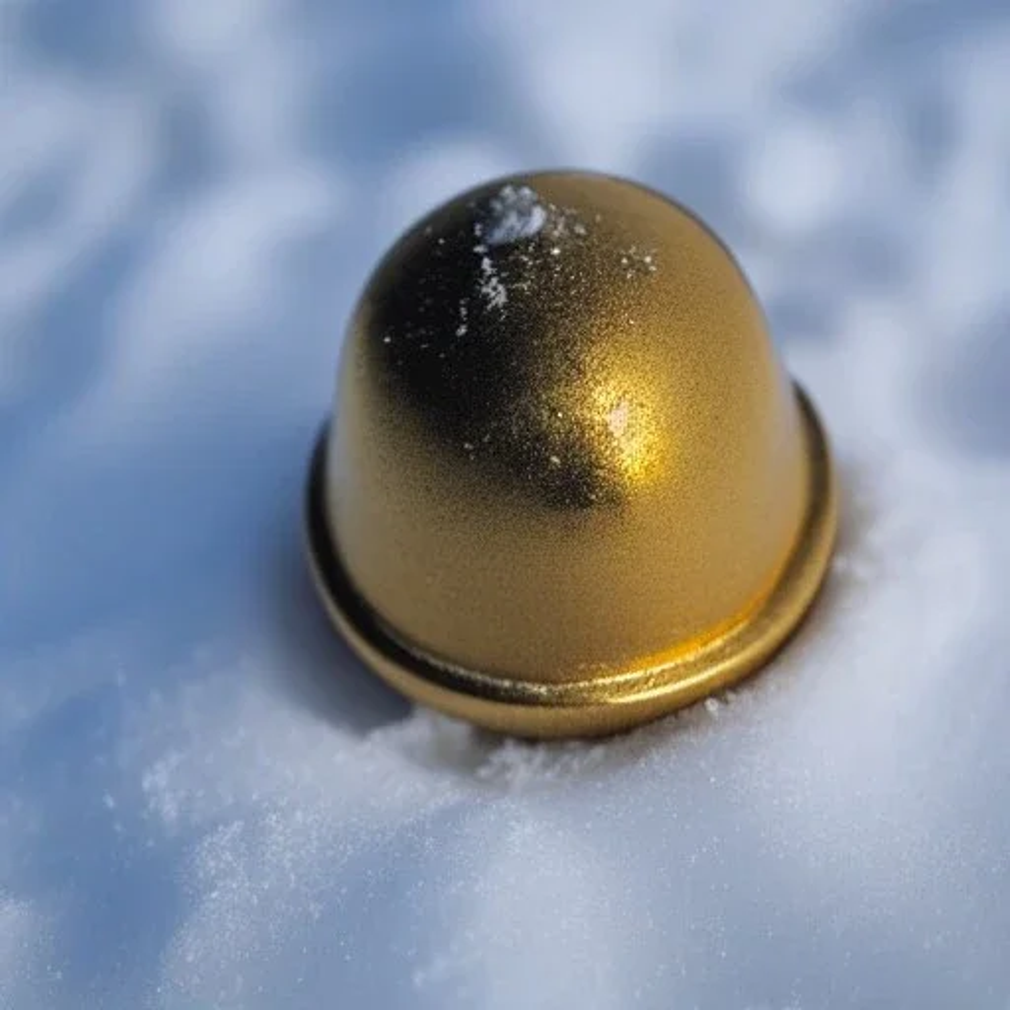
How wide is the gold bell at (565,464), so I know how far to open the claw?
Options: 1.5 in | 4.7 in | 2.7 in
1.5 in
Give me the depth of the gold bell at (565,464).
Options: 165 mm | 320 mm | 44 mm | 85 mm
165 mm
